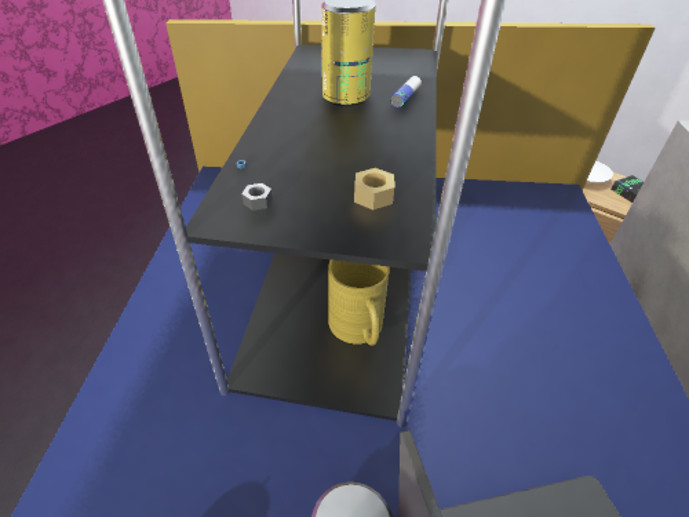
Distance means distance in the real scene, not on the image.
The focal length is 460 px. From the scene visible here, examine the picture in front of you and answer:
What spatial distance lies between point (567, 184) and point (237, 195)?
764 millimetres

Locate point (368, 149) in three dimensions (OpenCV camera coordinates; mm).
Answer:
(27, -128, 543)

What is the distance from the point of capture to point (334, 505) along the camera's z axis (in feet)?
1.382

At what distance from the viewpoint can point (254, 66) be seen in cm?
85.1

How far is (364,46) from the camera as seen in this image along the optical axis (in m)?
0.572

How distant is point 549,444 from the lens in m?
0.586

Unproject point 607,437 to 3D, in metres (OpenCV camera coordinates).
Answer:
(0.315, 0.215, 0.596)

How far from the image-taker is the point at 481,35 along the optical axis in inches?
10.62

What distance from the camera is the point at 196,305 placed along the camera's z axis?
48.6 cm

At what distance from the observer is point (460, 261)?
81.2cm

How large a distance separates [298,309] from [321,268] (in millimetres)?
97

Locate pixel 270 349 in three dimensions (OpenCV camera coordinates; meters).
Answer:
(-0.107, 0.129, 0.659)

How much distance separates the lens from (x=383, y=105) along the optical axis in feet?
2.051

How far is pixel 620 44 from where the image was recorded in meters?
0.794
